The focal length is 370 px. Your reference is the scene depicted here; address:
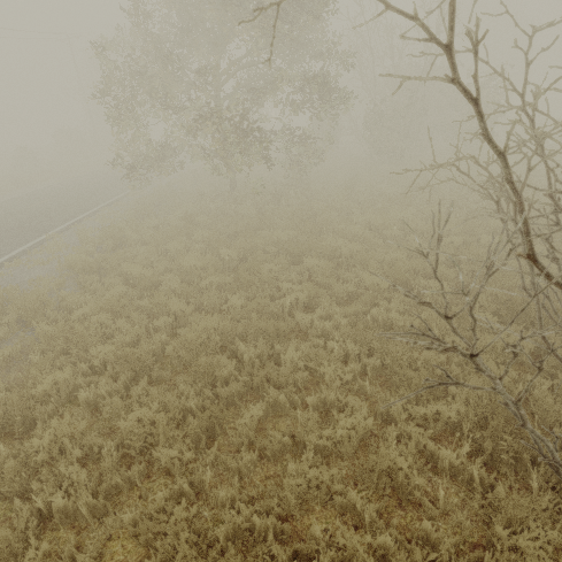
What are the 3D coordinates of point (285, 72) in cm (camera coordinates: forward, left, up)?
(1238, -14, 716)

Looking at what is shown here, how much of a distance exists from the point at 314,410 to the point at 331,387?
0.42 meters

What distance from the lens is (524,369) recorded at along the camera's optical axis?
19.9ft

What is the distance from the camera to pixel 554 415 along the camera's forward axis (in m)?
4.92

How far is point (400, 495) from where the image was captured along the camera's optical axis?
163 inches

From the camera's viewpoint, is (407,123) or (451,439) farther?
(407,123)

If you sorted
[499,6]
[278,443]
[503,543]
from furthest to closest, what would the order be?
[499,6], [278,443], [503,543]

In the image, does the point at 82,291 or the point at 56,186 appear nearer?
the point at 82,291

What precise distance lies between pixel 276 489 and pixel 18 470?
3248 millimetres

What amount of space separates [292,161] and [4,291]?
1240cm

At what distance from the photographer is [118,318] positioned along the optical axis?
7.02 metres

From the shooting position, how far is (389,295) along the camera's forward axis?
7.81 meters

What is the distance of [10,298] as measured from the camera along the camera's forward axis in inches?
305

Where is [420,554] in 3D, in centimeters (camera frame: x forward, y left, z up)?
(324, -115, -227)

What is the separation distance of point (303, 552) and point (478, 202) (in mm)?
13720

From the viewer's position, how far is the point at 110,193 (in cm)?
1923

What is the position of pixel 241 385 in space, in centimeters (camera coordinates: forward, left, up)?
(553, 60, -155)

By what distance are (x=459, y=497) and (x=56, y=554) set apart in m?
4.32

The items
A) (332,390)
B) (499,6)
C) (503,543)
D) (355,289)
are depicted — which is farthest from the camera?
(499,6)

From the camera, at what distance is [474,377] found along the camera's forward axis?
5.25m

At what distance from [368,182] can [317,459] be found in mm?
14826

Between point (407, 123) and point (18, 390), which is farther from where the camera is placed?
point (407, 123)
